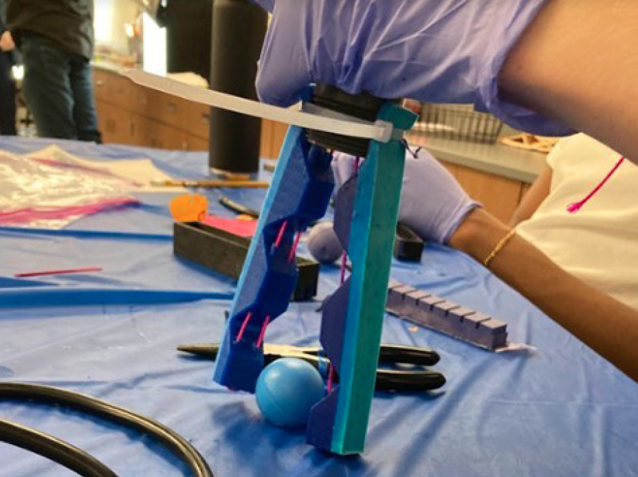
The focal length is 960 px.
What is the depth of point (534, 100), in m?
0.490
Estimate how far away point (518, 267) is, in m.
0.837
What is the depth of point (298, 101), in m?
0.591
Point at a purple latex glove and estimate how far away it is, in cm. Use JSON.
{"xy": [421, 196], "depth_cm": 89.5}
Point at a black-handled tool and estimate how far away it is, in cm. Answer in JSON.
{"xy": [381, 374], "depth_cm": 62.8}
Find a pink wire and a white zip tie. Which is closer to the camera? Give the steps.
Pink wire: at (58, 271), depth ≈ 73.9 cm
White zip tie: at (262, 108), depth ≈ 52.5 cm
Comparison: 52.5 < 73.9
Answer: white zip tie
